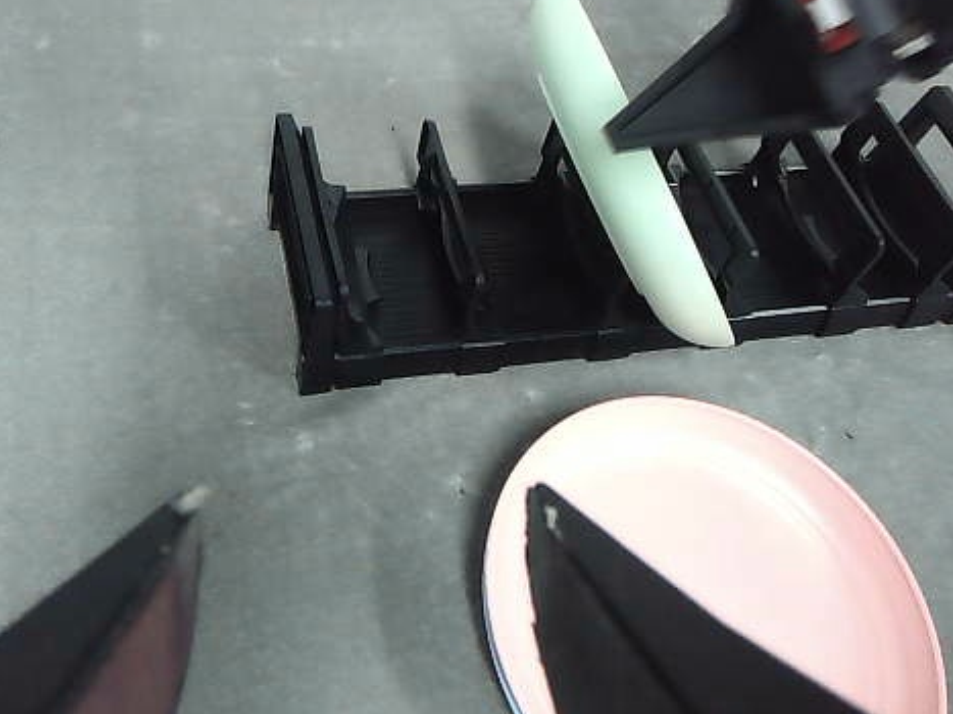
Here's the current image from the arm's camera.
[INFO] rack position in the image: column 392, row 286
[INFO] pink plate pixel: column 717, row 562
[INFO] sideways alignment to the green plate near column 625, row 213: 10.4 centimetres right.
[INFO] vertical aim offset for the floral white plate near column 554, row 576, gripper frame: Not in the image.
